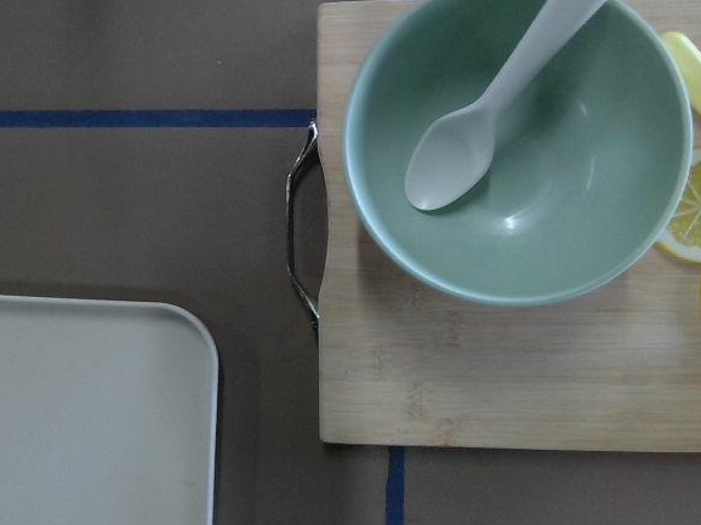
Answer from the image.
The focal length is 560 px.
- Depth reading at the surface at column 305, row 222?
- 12.5 inches
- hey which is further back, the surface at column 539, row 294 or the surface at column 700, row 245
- The surface at column 700, row 245
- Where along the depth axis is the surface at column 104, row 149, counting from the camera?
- 12.9 inches
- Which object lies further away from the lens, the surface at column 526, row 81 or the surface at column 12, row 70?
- The surface at column 12, row 70
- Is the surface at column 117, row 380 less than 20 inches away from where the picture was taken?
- Yes
